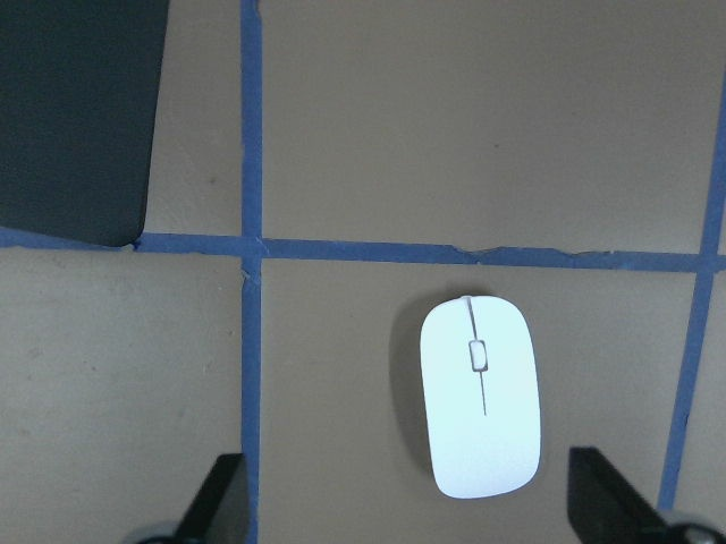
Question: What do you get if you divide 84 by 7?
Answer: 84 divided by 7 is 12.

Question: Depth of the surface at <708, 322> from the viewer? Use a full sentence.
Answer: In camera coordinates, the surface at <708, 322> has a depth of 0.285 m.

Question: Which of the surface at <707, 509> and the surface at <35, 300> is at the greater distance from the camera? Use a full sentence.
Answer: Between the surface at <707, 509> and the surface at <35, 300>, the object deeper in the scene is the surface at <707, 509>.

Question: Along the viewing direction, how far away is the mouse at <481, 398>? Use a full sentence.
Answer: From where the picture was taken, the mouse at <481, 398> is about 0.260 m away.

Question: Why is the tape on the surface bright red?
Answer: The tape isn't red; it's blue.

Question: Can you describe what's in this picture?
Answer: A white computer mouse sits on a grey-brown surface marked into sections with blue tape, with a dark flat object at the upper left and dark gripper fingers at the bottom edge.

